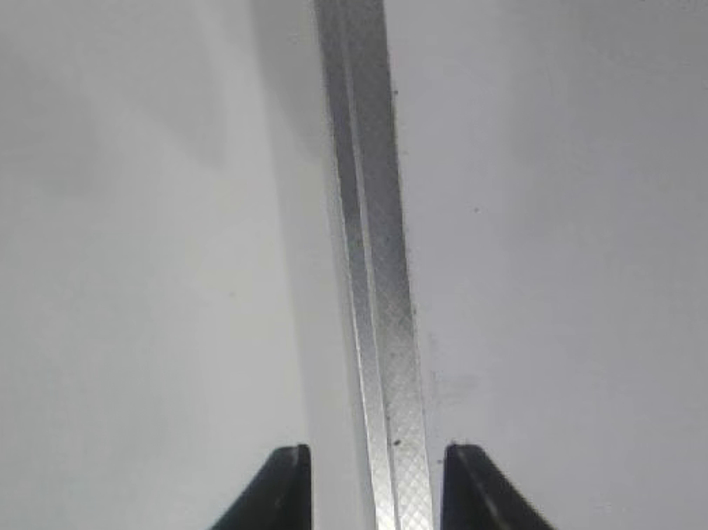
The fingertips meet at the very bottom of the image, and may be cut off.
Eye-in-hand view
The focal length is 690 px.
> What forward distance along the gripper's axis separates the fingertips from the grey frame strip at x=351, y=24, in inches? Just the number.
4.1
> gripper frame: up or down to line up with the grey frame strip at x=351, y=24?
up
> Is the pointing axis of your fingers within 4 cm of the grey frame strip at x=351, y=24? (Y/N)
N
